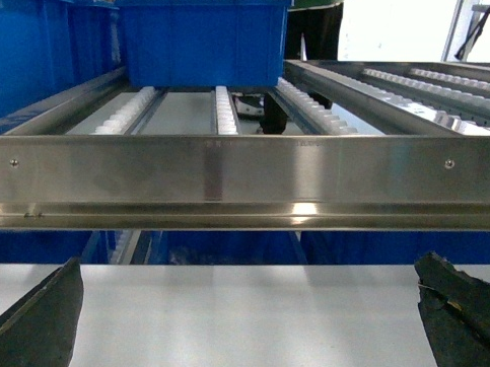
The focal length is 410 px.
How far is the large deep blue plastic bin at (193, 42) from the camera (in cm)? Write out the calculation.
Actual span ≈ 32.0 cm
Edges: (125, 42), (283, 42)
Span in the image = 283 − 125 = 158 px
Distance = focal length × actual span ÷ span in the image = 410 × 32.0 ÷ 158 = 83.0 cm
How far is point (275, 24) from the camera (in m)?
0.81
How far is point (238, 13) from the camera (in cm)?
79.9
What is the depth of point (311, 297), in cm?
43.7
